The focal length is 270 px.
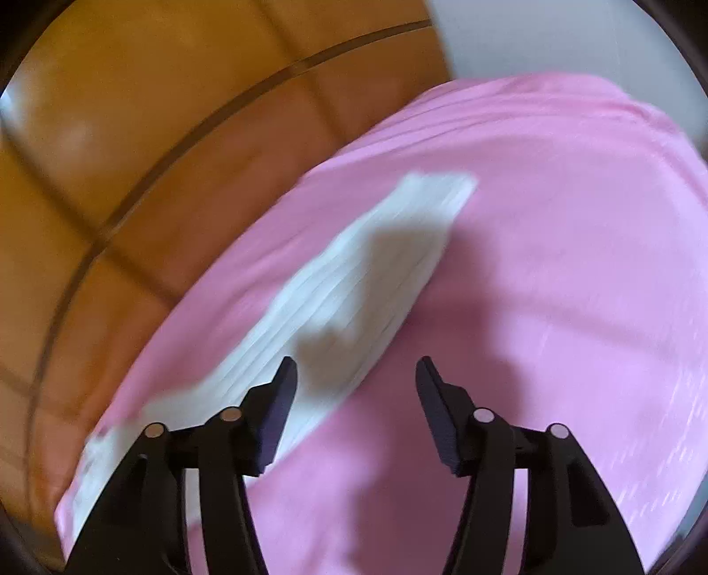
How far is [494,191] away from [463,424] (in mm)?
216

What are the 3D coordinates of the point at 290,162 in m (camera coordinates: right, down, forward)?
(-0.093, -0.202, 0.369)

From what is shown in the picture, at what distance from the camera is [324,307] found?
0.228 m

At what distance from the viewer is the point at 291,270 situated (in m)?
0.283

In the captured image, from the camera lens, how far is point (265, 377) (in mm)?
209

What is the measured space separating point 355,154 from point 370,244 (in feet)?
0.716

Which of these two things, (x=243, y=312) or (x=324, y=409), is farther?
(x=243, y=312)

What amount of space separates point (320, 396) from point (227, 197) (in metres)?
0.303

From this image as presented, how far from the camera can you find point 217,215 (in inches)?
13.45

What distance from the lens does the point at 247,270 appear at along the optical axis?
1.057 ft

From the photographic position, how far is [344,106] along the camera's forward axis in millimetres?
364

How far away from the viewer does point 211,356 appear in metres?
0.265

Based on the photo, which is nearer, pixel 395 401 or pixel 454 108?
pixel 395 401

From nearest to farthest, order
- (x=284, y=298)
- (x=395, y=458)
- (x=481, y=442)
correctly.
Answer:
(x=481, y=442), (x=395, y=458), (x=284, y=298)

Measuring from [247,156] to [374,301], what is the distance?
11.03 inches

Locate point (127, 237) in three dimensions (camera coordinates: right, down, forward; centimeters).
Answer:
(-29.8, -7.7, 26.3)

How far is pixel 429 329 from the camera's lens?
0.171m

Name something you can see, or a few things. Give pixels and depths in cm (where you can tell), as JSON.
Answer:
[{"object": "pink bedspread", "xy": [552, 265], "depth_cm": 15.2}, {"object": "white wall", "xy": [552, 40]}]
